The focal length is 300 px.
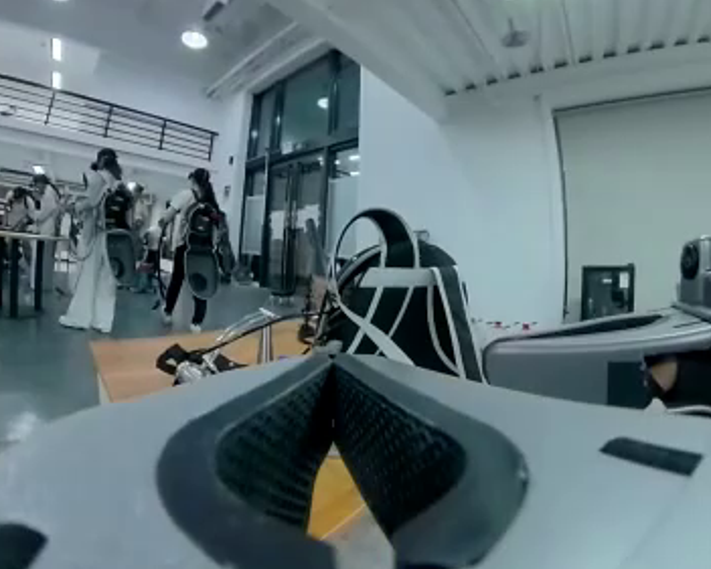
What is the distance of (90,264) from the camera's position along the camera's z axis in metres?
2.064

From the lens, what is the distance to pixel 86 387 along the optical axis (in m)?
1.467

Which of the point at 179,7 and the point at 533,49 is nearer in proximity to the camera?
the point at 533,49

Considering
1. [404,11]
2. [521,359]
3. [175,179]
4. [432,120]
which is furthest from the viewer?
[175,179]

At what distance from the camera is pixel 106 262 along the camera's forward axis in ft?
7.002

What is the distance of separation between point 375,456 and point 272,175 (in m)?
5.618

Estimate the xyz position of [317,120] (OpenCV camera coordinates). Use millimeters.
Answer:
(-603, -2623, 4391)

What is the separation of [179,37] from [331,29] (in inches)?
172.21

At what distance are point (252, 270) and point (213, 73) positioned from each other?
4208mm

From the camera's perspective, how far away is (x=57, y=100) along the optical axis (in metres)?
3.173

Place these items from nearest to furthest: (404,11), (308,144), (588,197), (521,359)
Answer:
1. (521,359)
2. (404,11)
3. (588,197)
4. (308,144)

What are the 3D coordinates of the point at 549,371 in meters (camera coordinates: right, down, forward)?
(0.089, 0.043, 0.133)

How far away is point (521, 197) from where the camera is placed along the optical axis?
2.816 metres

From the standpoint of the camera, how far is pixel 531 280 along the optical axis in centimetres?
292.3

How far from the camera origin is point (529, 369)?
140 millimetres

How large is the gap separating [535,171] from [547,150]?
0.239 m

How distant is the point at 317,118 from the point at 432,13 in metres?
3.069

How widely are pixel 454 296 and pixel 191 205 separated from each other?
7.721 ft

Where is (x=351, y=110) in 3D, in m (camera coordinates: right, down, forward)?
(-0.028, -2.519, 3.953)

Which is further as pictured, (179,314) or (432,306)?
(179,314)

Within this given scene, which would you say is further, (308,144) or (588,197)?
(308,144)

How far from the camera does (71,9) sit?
228.8 cm

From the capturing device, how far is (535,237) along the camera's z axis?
2.828 meters
